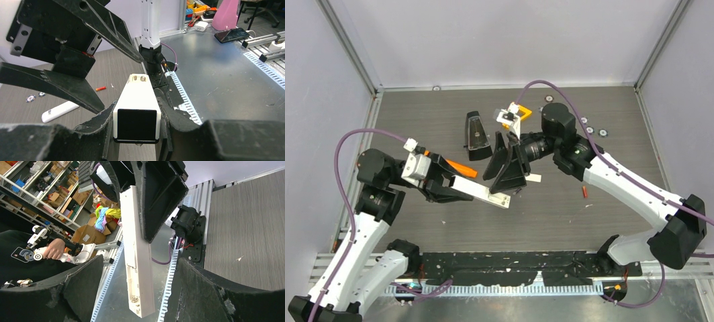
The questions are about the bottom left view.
Give me the range from the camera to the spring near column 133, row 298. Use centimetres.
17.7 centimetres
Give me the range from the camera to the remote near column 137, row 268. Use centimetres.
16.2 centimetres
Give me the range from the camera to pixel column 217, row 205. Use centimetres.
56.7 centimetres
Give me the range from the camera to pixel column 26, row 210. Use centimetres.
368.8 centimetres
Give me the range from the camera to pixel column 260, row 181. Use centimetres.
50.0 centimetres
Give me the range from the camera to pixel column 220, row 192. Use centimetres.
58.9 centimetres
what depth is pixel column 83, row 190 at
Use centimetres.
86.6 centimetres
how far away is pixel column 141, row 264 from the camera in this shot
Use centimetres.
16.4 centimetres
